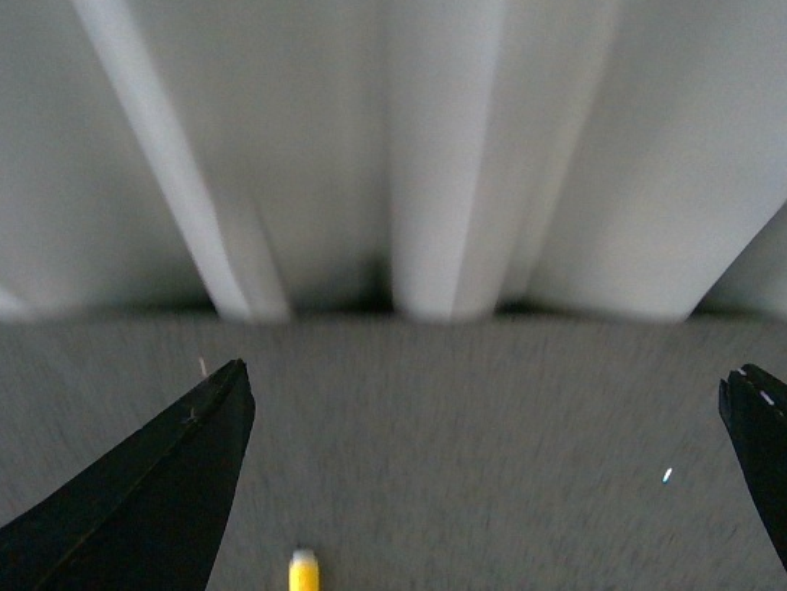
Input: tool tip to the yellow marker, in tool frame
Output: left by 3.1 inches / down by 9.8 inches / forward by 4.5 inches
